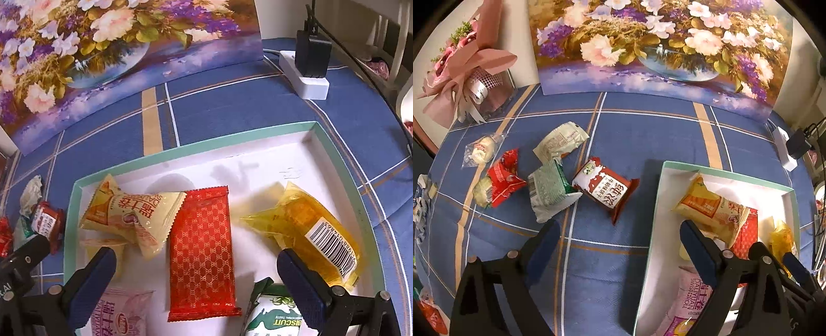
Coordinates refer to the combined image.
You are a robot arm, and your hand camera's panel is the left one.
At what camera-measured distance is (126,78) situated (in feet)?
1.005

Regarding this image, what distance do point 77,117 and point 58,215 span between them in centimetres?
22.9

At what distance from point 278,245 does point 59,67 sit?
0.432m

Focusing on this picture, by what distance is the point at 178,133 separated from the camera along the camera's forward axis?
25.0cm

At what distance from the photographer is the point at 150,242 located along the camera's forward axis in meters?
0.146

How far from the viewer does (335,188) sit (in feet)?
0.548

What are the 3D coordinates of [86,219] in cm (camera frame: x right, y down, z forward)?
(-12.0, 4.8, 16.1)

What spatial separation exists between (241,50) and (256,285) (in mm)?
364

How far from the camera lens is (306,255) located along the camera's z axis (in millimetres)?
111

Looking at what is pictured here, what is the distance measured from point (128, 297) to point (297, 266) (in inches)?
5.21

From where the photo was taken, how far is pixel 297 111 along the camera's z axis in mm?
242

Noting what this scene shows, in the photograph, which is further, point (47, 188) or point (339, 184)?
point (47, 188)

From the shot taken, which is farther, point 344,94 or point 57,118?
point 57,118

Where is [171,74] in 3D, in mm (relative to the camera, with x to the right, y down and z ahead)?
(-60, -174, 322)

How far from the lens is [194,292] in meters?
0.131

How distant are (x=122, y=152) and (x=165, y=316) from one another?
211mm

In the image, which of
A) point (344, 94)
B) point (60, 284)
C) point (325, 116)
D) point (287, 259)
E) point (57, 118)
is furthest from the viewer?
point (57, 118)

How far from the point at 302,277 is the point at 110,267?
98 millimetres

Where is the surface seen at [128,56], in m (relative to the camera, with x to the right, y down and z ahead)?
(-0.131, -0.200, 0.279)

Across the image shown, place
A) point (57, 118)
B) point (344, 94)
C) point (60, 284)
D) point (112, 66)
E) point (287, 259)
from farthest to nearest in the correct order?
point (57, 118), point (112, 66), point (344, 94), point (60, 284), point (287, 259)

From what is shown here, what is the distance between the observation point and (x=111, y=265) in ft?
0.281

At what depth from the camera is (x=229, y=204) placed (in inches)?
7.25

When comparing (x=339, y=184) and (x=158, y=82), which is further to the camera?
(x=158, y=82)
